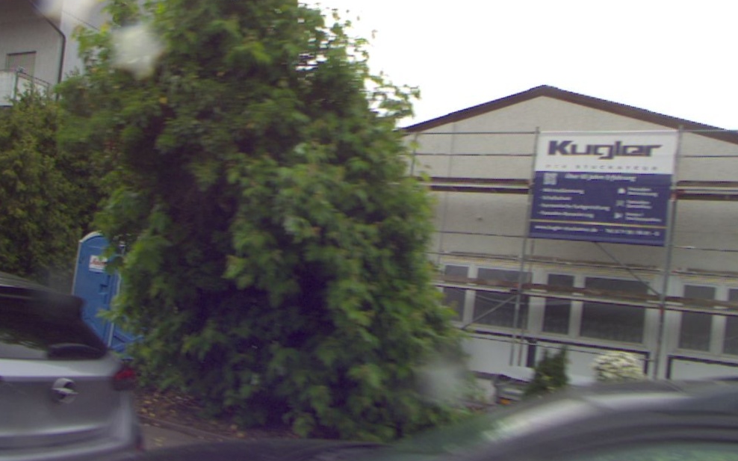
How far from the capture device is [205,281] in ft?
22.0

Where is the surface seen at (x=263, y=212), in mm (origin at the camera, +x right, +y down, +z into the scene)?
(-860, -141, 5887)

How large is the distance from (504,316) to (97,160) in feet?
34.9

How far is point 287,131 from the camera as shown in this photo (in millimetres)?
6076

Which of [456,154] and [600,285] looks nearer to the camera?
[600,285]

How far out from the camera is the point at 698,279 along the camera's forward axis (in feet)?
48.1

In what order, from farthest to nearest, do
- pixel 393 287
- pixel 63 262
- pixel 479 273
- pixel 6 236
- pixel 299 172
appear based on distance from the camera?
pixel 479 273, pixel 63 262, pixel 6 236, pixel 393 287, pixel 299 172

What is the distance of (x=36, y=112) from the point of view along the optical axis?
14.2 metres

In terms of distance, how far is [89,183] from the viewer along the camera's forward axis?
15510 mm

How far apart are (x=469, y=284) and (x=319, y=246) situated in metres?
10.5

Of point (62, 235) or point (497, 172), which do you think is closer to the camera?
point (62, 235)

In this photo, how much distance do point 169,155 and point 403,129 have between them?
223 centimetres

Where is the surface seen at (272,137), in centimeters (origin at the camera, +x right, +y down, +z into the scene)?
(-82, -74, 621)

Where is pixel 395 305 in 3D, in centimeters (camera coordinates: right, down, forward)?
(22, 65, 661)

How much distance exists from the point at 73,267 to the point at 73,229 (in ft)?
2.81

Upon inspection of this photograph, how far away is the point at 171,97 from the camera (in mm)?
6102

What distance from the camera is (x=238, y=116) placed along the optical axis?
19.6 feet

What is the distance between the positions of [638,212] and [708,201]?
1519mm

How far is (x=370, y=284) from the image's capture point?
6741 mm

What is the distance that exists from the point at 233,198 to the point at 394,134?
61.4 inches

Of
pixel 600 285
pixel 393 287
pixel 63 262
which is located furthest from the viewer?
pixel 600 285

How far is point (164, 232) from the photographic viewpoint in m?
6.85

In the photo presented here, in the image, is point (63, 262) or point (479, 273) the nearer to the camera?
point (63, 262)
